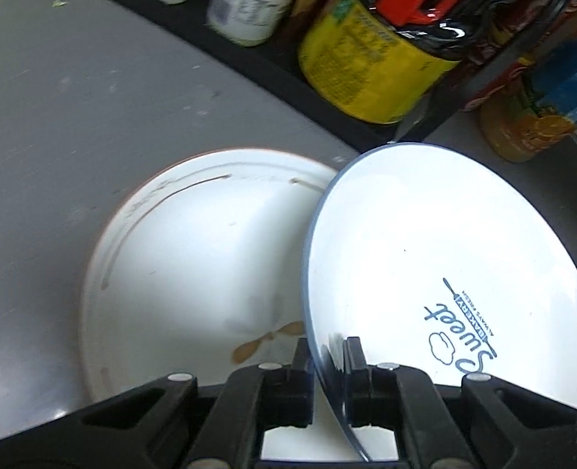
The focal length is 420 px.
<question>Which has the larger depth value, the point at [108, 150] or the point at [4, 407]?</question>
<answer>The point at [108, 150] lies farther out.</answer>
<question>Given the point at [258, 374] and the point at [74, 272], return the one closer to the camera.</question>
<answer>Going with the point at [258, 374].</answer>
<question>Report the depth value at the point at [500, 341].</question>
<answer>I'd estimate 0.202 m.</answer>
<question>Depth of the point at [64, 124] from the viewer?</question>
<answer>Roughly 0.225 m.</answer>
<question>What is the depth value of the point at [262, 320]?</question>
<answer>The depth is 0.221 m.</answer>
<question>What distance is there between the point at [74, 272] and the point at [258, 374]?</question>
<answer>approx 0.146 m</answer>
